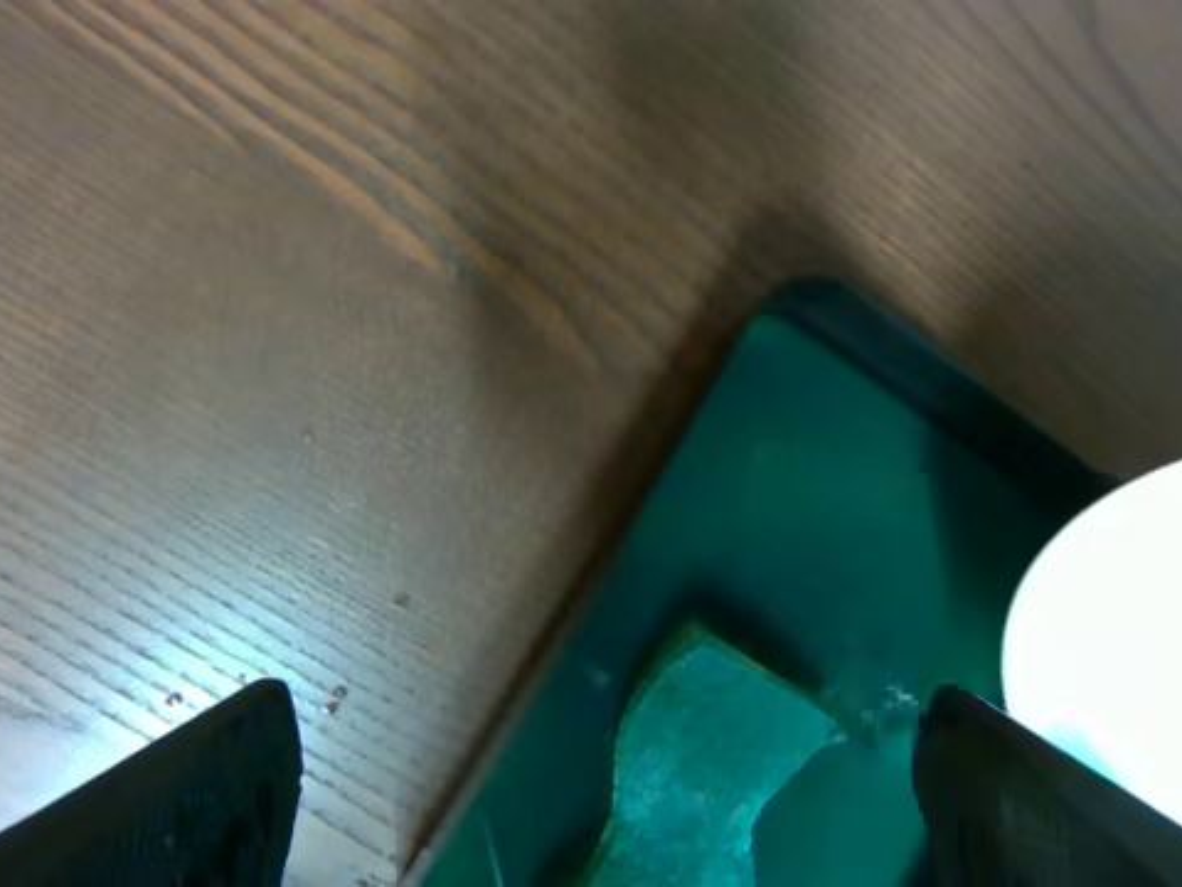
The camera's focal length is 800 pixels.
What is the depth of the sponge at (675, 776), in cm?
28.1
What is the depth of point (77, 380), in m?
0.249
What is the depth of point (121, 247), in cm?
25.3
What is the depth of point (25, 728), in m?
0.243
